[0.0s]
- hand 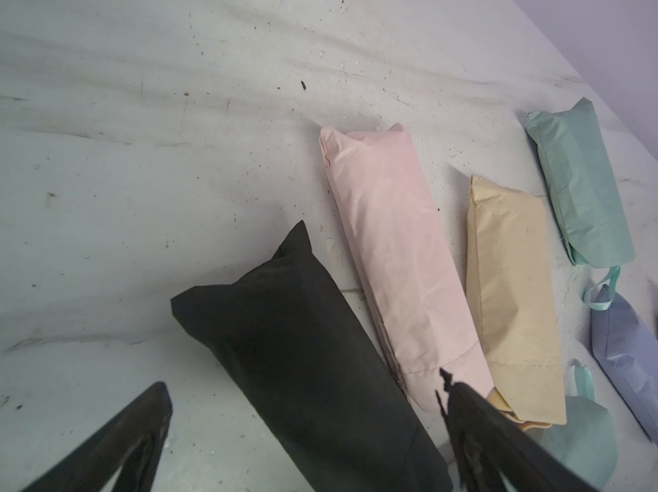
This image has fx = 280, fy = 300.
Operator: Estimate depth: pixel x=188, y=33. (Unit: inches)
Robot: 6.6
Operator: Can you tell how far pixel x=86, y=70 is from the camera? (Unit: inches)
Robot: 5.4
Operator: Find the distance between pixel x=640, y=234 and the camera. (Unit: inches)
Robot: 17.6
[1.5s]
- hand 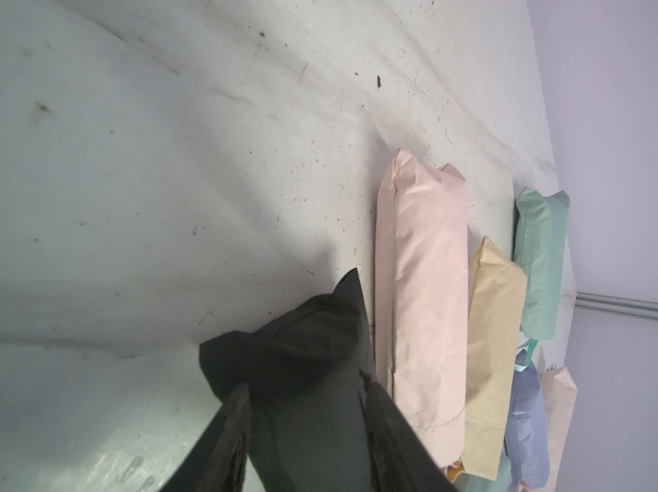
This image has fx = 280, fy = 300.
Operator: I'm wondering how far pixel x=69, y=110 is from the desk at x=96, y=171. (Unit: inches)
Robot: 0.7
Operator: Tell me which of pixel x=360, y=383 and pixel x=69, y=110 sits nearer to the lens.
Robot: pixel x=69, y=110
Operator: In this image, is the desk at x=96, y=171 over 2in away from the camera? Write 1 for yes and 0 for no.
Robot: 1
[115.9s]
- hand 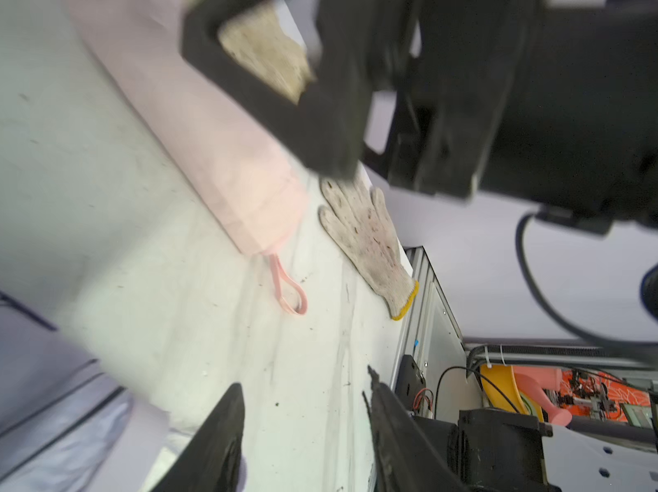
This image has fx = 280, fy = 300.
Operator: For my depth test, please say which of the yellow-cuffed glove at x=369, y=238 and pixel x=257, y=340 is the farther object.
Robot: yellow-cuffed glove at x=369, y=238
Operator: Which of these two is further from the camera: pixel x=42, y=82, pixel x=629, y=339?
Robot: pixel x=629, y=339
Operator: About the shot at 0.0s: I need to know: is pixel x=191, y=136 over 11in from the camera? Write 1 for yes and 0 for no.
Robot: 0
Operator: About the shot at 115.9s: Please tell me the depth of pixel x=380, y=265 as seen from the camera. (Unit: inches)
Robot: 14.5
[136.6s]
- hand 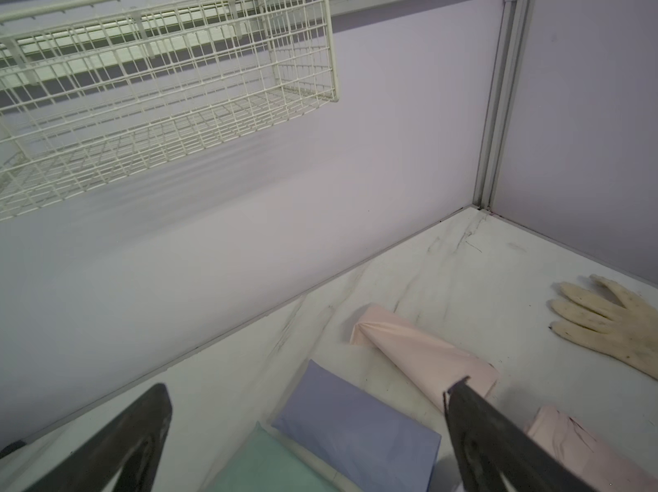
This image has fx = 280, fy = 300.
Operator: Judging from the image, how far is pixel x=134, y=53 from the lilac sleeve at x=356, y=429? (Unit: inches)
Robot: 16.7
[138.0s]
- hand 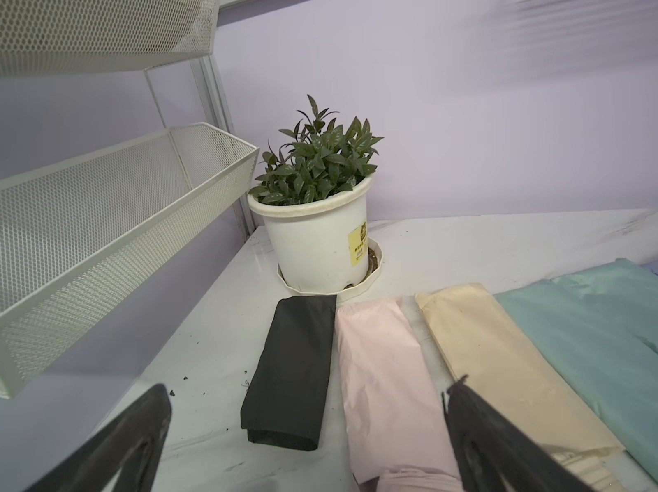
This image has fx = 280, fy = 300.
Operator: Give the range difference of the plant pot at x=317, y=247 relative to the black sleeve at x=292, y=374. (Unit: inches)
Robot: 2.4
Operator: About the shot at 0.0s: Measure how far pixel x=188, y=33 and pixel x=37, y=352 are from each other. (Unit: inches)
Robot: 7.1
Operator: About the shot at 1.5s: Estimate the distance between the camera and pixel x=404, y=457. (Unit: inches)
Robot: 2.6
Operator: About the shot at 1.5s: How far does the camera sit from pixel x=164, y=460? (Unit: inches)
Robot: 4.1
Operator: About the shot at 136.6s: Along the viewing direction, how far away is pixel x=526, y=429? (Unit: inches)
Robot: 12.0
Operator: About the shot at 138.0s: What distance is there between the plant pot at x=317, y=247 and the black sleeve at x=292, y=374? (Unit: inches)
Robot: 5.2
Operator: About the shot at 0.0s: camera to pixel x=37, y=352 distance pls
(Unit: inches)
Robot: 4.4
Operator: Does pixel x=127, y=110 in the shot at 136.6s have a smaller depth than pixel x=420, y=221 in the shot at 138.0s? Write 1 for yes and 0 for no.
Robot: 1
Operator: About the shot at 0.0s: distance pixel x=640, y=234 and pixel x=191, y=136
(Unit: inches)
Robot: 24.5
